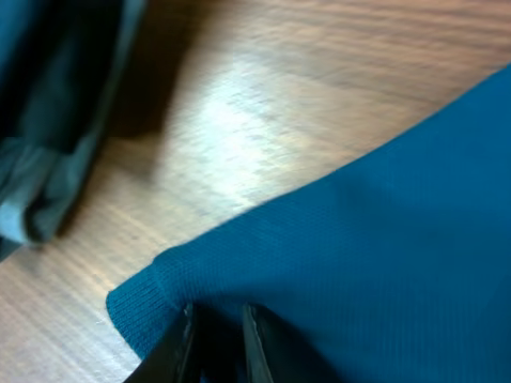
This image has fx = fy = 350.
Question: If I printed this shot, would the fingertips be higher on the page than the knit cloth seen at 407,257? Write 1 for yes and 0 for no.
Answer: 0

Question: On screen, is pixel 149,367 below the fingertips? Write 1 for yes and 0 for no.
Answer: 1

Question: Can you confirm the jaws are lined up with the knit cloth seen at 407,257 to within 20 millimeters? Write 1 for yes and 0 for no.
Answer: 0

